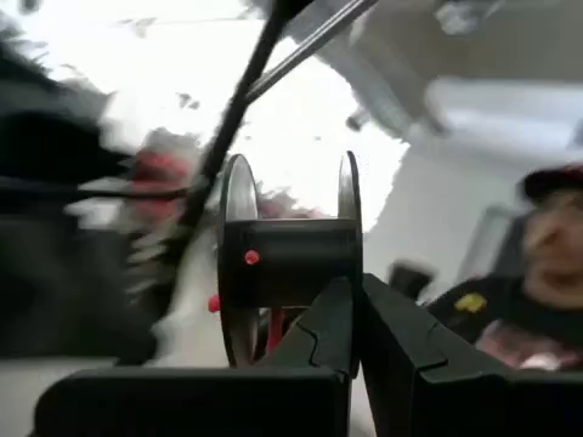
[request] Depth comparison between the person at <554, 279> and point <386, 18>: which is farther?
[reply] point <386, 18>
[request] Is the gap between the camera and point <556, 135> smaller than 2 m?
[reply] no
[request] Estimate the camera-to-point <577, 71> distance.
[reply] around 2.57 m
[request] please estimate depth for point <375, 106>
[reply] around 3.64 m
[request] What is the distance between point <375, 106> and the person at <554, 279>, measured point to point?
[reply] around 3.19 m
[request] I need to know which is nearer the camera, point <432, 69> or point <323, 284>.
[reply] point <323, 284>
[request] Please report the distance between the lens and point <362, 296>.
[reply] around 0.09 m
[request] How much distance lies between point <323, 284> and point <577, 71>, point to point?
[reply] around 3.31 m
